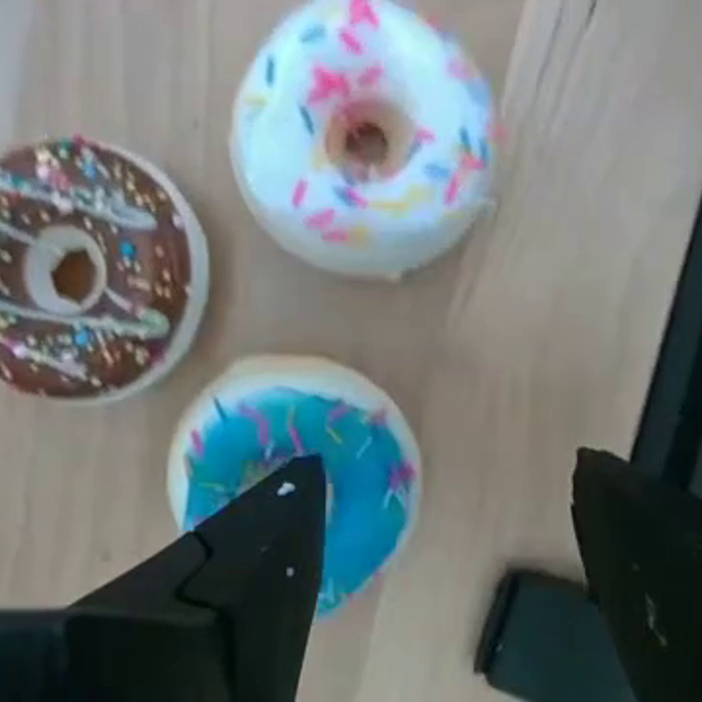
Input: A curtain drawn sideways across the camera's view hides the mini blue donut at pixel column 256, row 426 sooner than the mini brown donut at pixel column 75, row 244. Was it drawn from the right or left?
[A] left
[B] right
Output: [B] right
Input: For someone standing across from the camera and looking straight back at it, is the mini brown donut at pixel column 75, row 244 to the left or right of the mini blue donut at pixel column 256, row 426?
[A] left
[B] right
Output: [B] right
